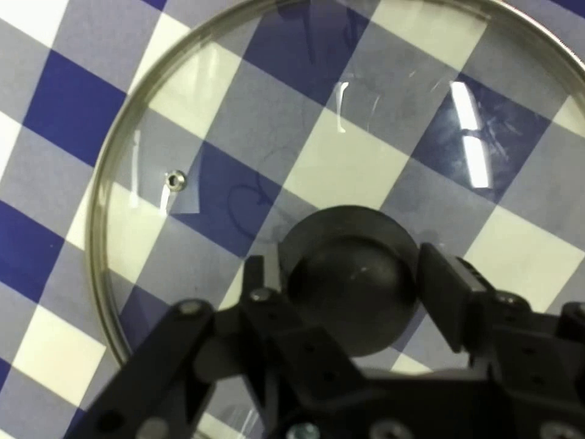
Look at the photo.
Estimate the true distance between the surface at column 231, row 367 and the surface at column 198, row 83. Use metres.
0.134 m.

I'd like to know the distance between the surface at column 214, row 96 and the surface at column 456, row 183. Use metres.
0.113 m.

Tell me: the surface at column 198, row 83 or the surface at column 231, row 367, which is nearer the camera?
The surface at column 231, row 367.

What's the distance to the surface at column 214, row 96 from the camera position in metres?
0.201 m.

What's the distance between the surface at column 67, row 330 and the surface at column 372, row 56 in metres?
0.199 m.

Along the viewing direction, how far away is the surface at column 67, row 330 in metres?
0.226 m.

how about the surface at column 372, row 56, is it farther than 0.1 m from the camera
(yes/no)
Yes.

